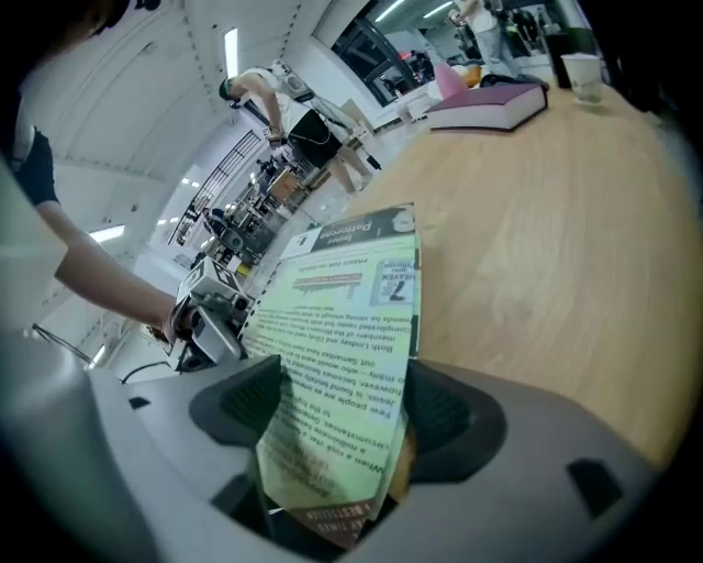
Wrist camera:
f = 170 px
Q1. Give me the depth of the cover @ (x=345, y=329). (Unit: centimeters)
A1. I'd say 10.0 cm.

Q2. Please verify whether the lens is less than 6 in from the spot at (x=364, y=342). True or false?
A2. True.

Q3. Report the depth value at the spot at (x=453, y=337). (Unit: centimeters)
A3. It's 10.2 cm away.

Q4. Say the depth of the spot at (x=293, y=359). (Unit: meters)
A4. 0.102 m from the camera.

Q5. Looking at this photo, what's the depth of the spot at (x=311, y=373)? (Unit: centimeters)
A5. 9.4 cm or so.

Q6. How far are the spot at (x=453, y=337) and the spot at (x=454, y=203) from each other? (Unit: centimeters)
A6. ~14.6 cm

